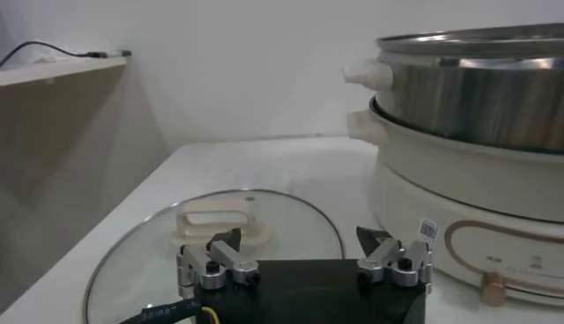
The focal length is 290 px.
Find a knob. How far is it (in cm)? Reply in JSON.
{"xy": [493, 287], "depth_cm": 23.7}
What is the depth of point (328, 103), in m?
0.67
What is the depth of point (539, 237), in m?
0.22
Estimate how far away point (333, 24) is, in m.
0.60
